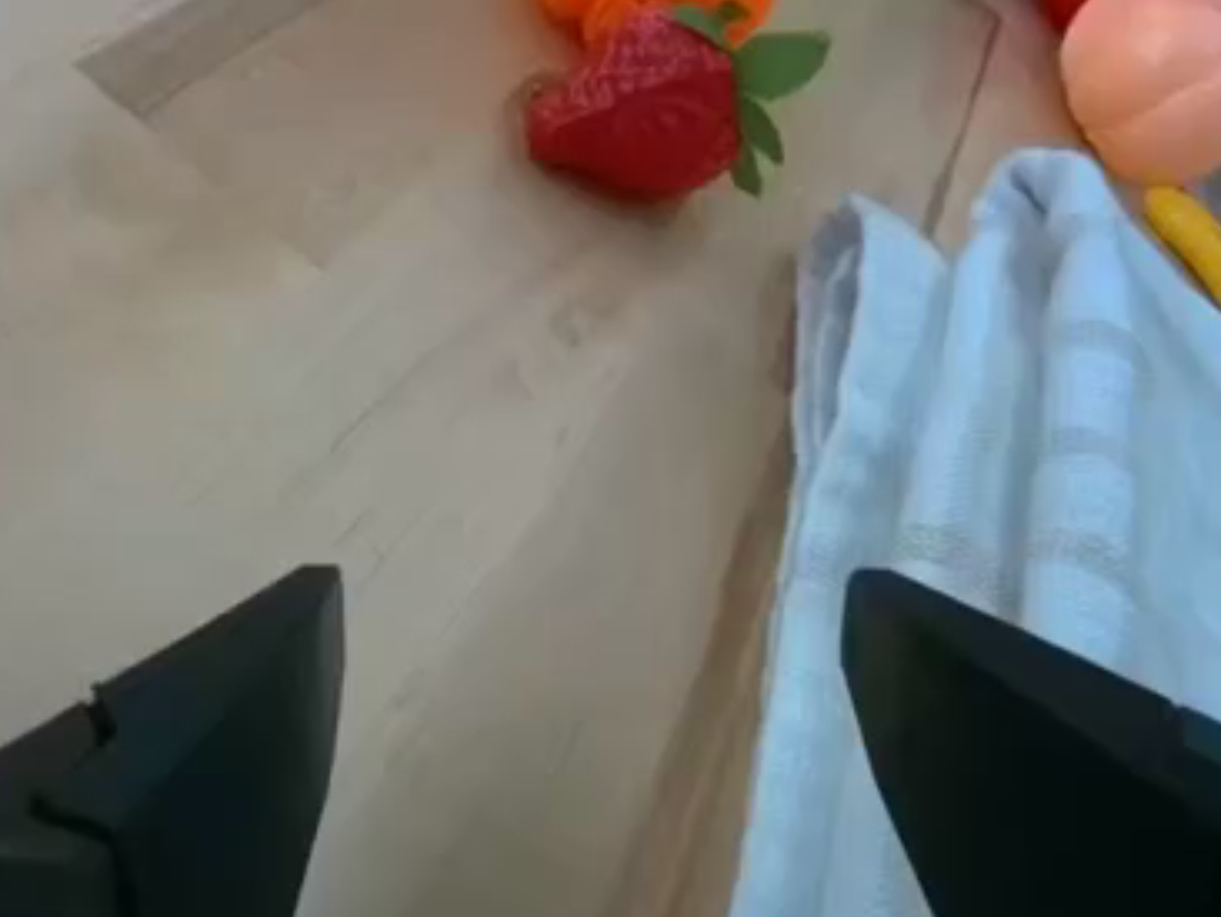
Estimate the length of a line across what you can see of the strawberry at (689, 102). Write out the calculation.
True span ≈ 3.6 cm
Edge pixels: (581, 64), (779, 135)
Apparent span = √((779 − 581)² + (135 − 64)²) = 210 px
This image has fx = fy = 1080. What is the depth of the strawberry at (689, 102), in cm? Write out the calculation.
Depth = focal length × true span ÷ apparent span = 1080 × 3.6 ÷ 210 = 18.5 cm
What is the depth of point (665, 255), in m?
0.189
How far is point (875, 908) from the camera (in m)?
0.111
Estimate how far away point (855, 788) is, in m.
0.122
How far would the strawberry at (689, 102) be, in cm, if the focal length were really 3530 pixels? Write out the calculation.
Depth = focal length × true span ÷ apparent span = 3530 × 3.6 ÷ 210 = 60.5 cm
